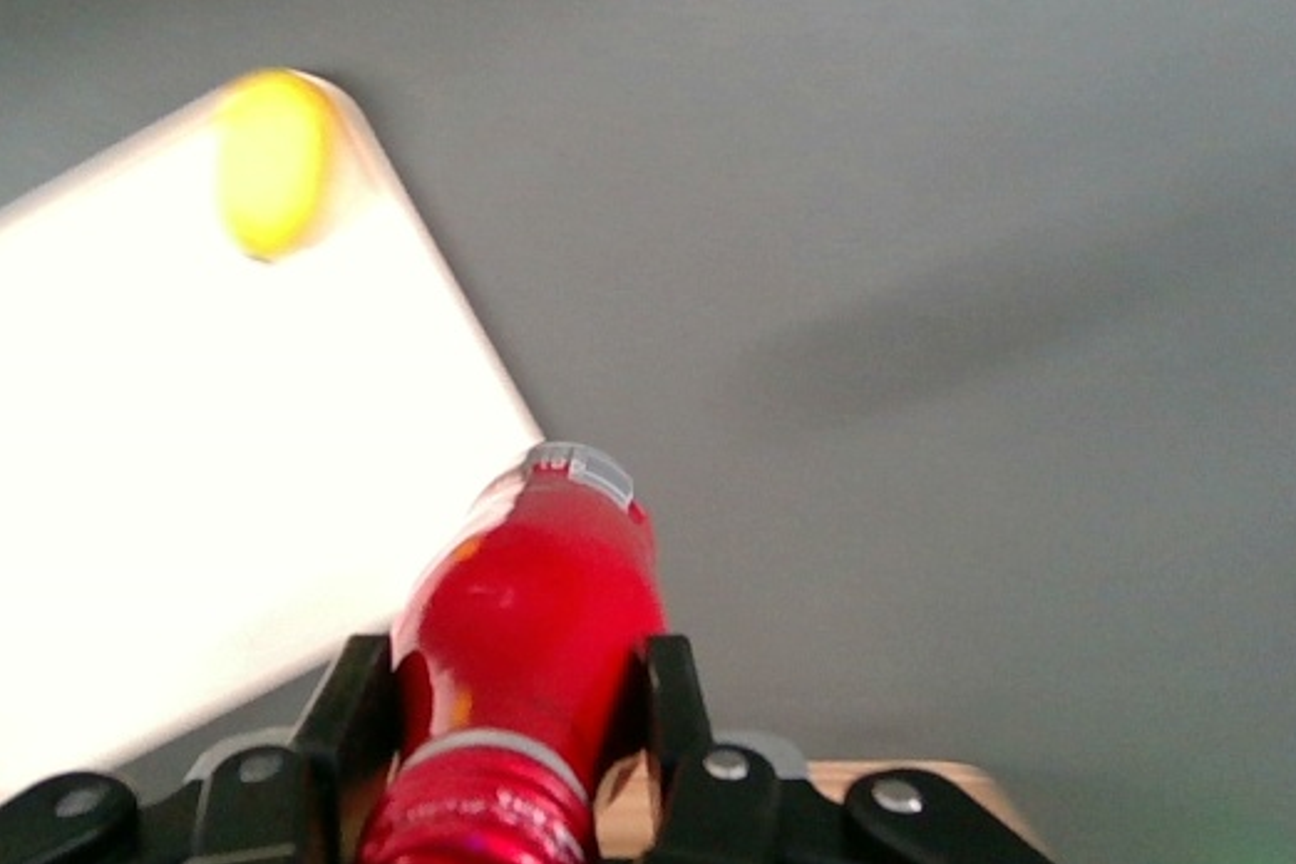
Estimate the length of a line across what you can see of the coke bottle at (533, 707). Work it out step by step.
Physical span ≈ 3.2 cm
Edge pixels: (397, 685), (617, 722)
Apparent span = sqrt((617 - 397)^2 + (722 - 685)^2) = 223 px
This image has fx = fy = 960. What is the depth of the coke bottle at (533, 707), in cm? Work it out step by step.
Distance from the camera = focal length * physical span / apparent span = 960 * 3.2 / 223 = 13.8 cm
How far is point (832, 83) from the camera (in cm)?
45.3
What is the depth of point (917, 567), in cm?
50.1
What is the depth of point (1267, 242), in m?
0.473
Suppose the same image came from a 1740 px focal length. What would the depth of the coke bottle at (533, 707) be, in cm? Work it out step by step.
Distance from the camera = focal length * physical span / apparent span = 1740 * 3.2 / 223 = 25.0 cm
